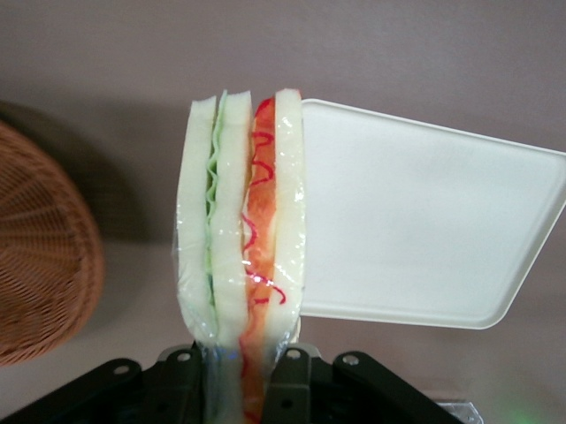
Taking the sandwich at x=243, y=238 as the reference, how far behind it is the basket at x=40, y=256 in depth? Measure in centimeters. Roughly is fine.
24 centimetres.
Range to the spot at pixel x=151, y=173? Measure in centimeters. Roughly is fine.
37 centimetres.
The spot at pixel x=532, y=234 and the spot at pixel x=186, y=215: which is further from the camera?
The spot at pixel x=532, y=234.
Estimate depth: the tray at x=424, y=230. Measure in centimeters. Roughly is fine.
43 centimetres.
